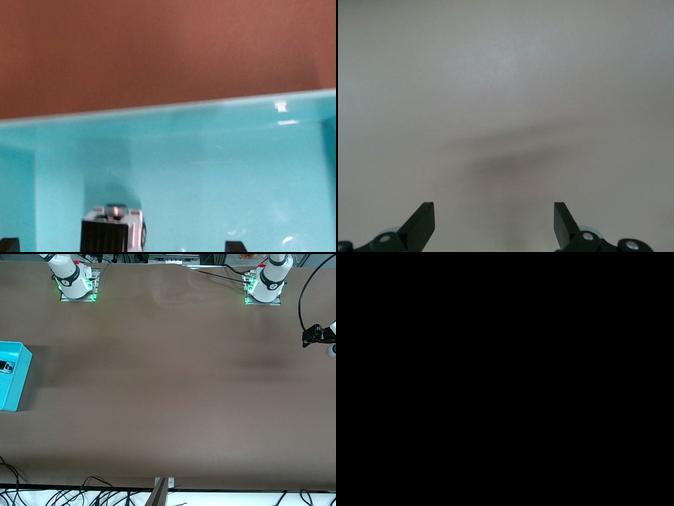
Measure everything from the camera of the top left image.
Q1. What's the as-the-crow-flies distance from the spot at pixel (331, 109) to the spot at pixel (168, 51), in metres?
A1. Straight line: 0.148 metres.

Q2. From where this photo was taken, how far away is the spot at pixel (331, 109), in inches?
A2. I'd say 10.8 inches.

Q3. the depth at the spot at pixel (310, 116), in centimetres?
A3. 29.5 centimetres.

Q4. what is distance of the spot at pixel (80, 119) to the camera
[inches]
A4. 10.4 inches from the camera.

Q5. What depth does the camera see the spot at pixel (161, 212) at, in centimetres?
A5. That's 32.7 centimetres.

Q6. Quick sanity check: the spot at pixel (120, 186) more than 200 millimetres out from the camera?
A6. yes

